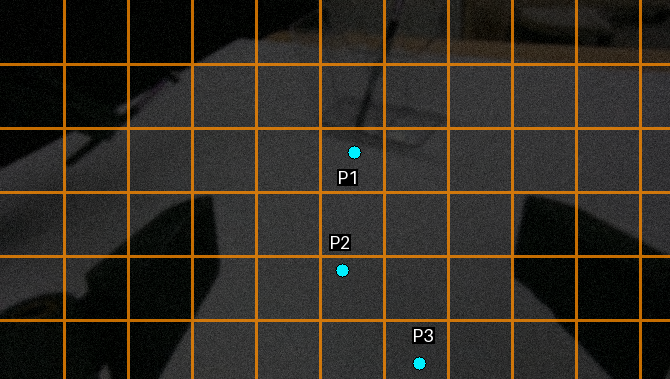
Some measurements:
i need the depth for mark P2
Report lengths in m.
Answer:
0.229
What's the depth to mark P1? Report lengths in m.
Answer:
0.321
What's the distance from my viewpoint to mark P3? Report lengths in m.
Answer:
0.177
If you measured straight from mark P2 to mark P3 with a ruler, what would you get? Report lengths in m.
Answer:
0.074
